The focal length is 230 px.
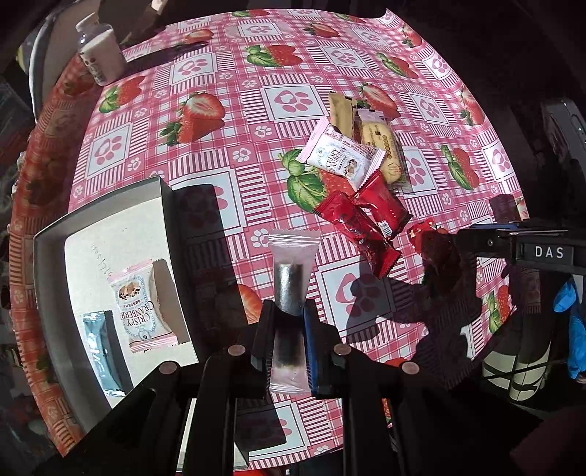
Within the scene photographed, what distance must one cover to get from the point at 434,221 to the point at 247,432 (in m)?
0.32

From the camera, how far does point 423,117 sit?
270 millimetres

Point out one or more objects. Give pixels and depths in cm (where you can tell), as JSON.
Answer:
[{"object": "tan packet", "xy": [341, 114], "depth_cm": 22.6}, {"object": "open box", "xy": [55, 234]}, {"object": "clear packet", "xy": [292, 282]}, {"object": "desk", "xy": [234, 121], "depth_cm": 22.3}, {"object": "white cranberry packet", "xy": [141, 308], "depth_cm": 15.8}, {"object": "biscuit packet", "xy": [381, 143], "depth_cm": 21.4}]

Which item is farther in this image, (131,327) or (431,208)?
(431,208)

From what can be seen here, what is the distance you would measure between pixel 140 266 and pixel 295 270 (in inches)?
6.01

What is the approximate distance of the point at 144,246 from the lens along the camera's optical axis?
0.606 ft

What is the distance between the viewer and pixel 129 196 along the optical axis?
0.17 metres

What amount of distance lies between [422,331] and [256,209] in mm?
222

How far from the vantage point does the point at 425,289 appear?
8.58 inches

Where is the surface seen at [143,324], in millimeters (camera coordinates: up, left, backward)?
(-65, 124, -157)

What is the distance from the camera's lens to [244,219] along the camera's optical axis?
0.672 ft

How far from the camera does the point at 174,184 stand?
20.1cm

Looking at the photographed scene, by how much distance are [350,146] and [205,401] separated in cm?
22.5

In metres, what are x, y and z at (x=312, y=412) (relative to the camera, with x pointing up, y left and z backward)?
(-0.162, -0.024, -0.180)

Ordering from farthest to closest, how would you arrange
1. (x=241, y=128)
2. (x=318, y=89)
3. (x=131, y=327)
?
(x=318, y=89) > (x=241, y=128) > (x=131, y=327)

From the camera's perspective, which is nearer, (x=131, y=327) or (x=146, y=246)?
(x=131, y=327)

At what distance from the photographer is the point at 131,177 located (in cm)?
19.5

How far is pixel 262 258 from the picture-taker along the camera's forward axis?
20.1 cm
